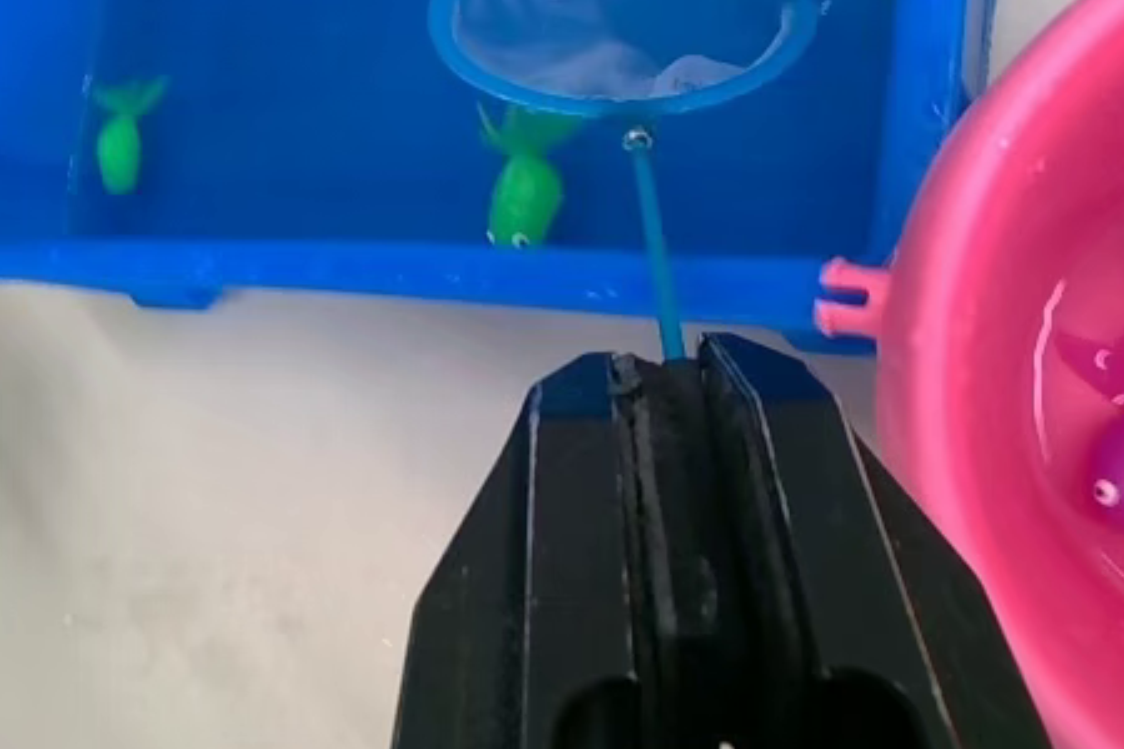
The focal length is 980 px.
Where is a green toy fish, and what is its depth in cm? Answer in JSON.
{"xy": [118, 148], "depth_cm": 30.2}
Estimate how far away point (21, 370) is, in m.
0.366
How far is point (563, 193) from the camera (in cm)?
22.5
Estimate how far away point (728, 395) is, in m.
0.077
